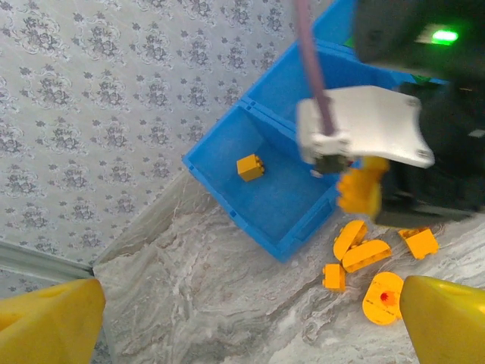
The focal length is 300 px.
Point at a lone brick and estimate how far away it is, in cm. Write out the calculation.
Location: (250, 167)
Edge pixels: (238, 172), (262, 163)
Apparent size = √((262 - 238)² + (172 - 163)²) = 26 px
Actual size ≈ 4.8 cm
Depth = focal length · actual size / apparent size = 300 · 4.8 / 26 = 55.4 cm
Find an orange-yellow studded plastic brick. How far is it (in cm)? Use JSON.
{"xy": [360, 189], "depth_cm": 24.0}
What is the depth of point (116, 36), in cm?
49.3
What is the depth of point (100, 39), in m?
0.484
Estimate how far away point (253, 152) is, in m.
0.598
